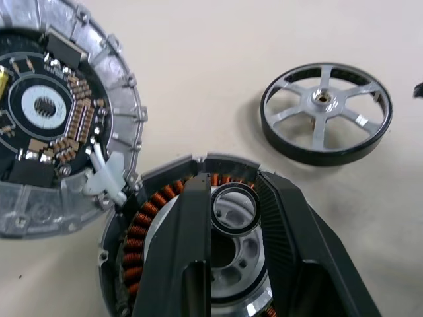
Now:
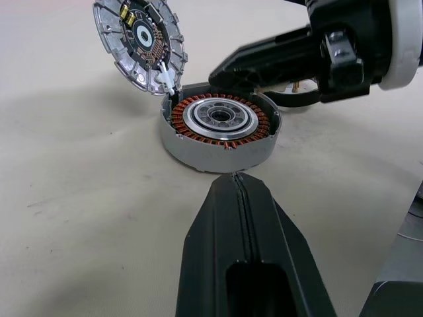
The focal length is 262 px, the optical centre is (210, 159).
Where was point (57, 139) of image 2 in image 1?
out of view
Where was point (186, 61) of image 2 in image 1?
[144, 120]
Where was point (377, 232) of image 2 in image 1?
out of view
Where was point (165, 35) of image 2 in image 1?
[97, 86]
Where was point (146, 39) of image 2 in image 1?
[50, 113]
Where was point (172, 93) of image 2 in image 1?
[121, 201]
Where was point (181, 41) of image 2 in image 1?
[132, 86]
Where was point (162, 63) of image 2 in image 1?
[96, 146]
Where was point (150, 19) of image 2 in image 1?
[56, 63]
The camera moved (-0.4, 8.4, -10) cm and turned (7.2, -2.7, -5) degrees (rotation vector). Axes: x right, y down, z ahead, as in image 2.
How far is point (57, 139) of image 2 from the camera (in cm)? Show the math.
Same point in image 1: out of view, so can't triangulate
Estimated depth ≈ 19.8 cm
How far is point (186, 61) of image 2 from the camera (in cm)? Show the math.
Same point in image 1: (144, 120)
Lens distortion: small
With the camera's turn undone = (144, 120) rotated by (-7.2, 2.7, 5) degrees = (160, 148)
Parallax in y = 148 − 61 = 87 px
Pixels from centre = 148 − 159 = -11 px
Depth = (focal length × move down − pixels from centre × move ahead) ÷ parallax = (262 × 8.4 − (-11) × (-10)) ÷ 87 = (2200.8 − 110) ÷ 87 = 2090.8 ÷ 87 = 24.0 cm
